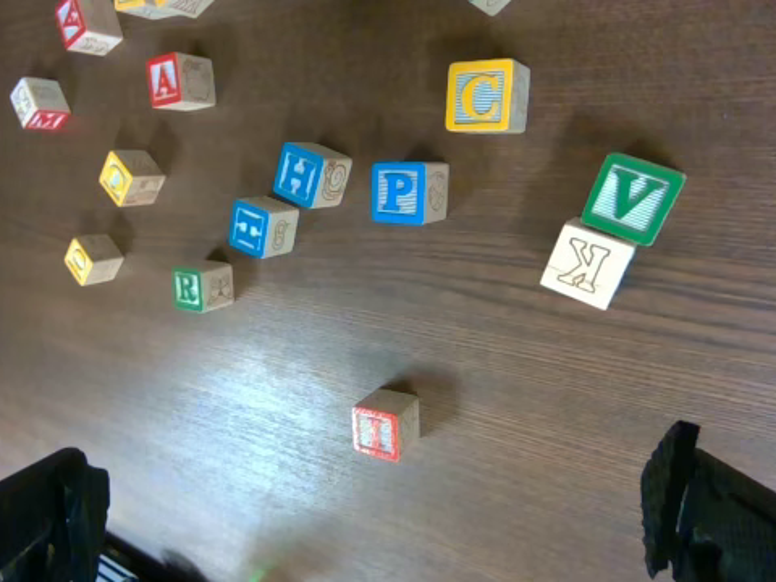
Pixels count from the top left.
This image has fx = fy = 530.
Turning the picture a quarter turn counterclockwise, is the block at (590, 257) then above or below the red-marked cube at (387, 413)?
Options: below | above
above
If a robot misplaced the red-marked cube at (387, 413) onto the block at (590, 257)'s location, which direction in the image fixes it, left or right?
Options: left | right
left
